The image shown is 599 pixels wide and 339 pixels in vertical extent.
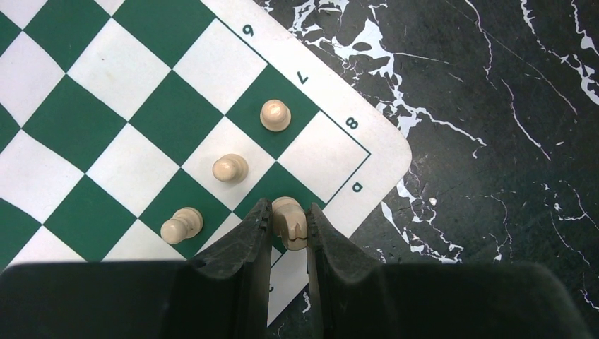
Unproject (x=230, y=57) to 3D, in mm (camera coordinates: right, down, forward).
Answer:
(-34, -61, 163)

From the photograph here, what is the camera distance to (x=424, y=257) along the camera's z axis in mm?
174

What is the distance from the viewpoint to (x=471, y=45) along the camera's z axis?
6.59 inches

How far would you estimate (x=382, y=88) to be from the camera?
16.7 cm

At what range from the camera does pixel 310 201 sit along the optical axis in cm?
16.8

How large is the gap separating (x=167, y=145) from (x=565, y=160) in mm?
225

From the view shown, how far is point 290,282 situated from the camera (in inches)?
6.73

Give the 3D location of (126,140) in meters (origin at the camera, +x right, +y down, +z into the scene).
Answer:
(-0.090, -0.017, 0.163)

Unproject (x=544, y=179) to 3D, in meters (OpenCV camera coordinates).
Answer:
(0.144, 0.004, 0.173)

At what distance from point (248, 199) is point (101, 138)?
8.6 cm

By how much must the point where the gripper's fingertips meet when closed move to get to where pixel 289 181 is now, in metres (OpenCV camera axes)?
(0.000, -0.013, 0.018)

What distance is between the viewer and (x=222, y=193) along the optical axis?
0.167 meters

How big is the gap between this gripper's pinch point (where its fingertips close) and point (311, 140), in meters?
0.041

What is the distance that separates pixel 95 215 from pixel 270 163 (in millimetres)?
100

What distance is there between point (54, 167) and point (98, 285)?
0.560ft

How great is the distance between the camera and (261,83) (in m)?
0.164

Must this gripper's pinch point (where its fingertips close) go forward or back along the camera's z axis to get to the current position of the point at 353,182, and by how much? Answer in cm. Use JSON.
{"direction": "forward", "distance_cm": 1.9}

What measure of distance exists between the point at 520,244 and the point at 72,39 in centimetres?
27.3

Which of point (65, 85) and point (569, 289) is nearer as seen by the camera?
point (65, 85)

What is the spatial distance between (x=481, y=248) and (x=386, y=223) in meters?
0.058

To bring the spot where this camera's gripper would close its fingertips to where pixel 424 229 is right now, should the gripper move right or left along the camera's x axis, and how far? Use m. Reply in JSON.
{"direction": "right", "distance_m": 0.076}

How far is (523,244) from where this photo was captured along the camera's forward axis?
175 millimetres

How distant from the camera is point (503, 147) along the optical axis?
0.562 ft
